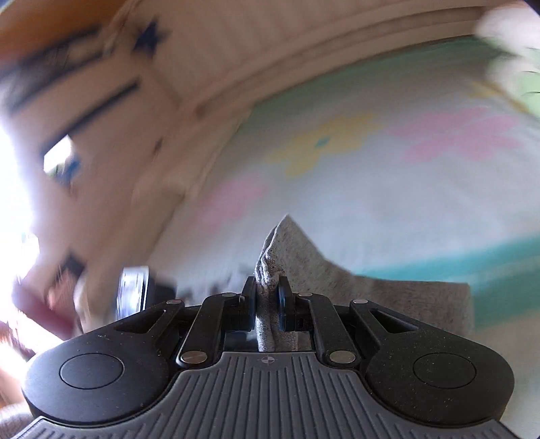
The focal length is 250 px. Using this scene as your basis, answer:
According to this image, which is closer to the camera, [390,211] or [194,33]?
[390,211]

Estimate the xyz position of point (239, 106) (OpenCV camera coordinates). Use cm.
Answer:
(-15.0, -67.8, 128.8)

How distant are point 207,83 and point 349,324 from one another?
146.0 cm

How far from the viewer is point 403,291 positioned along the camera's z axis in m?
0.27

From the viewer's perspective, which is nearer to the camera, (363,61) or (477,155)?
(477,155)

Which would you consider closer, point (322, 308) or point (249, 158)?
point (322, 308)

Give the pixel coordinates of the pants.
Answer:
[371,297]

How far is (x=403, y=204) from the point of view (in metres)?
0.36

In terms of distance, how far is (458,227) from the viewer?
10.82 inches

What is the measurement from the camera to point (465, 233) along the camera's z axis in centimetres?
26.3

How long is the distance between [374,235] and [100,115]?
128.5cm

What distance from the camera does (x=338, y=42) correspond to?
2.954 ft

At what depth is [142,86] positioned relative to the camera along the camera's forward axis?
3.796 feet

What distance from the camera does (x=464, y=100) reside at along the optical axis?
1.379 feet

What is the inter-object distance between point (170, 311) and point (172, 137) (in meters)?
1.35

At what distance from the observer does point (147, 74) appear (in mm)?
1180

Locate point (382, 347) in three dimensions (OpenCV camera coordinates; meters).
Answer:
(0.032, 0.032, 0.058)

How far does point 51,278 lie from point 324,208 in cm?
101.3
